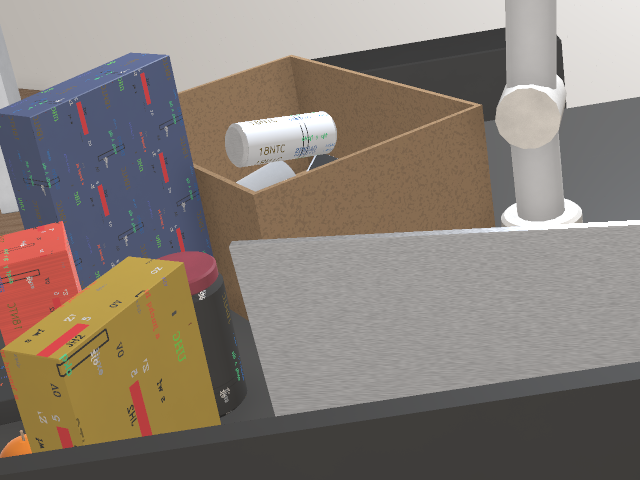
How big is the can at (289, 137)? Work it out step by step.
Real span ≈ 14.0 cm
Edge pixels: (225, 147), (336, 131)
Span in the image = √((336 − 225)² + (147 − 131)²) = 112 px
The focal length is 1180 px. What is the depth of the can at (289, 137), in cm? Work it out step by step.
Depth = focal length × real span / span in the image = 1180 × 14.0 / 112 = 147.5 cm
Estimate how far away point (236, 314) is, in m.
1.317
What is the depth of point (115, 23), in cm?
491.5
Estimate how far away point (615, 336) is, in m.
0.907
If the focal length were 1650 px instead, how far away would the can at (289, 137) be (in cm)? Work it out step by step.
Depth = focal length × real span / span in the image = 1650 × 14.0 / 112 = 206.2 cm
